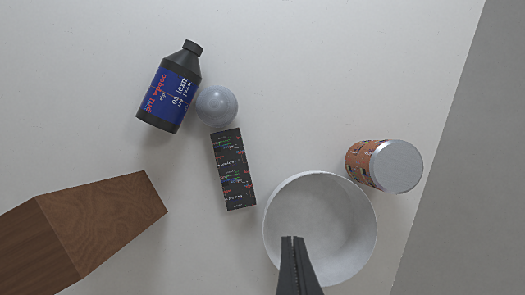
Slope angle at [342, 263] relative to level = 83 degrees
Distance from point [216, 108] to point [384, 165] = 246 mm
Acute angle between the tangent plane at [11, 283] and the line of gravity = 90 degrees
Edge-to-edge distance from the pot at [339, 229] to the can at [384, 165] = 12 mm
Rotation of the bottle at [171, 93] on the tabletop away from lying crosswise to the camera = 64 degrees
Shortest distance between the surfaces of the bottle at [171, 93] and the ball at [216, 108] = 8 mm
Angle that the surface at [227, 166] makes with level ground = 0 degrees
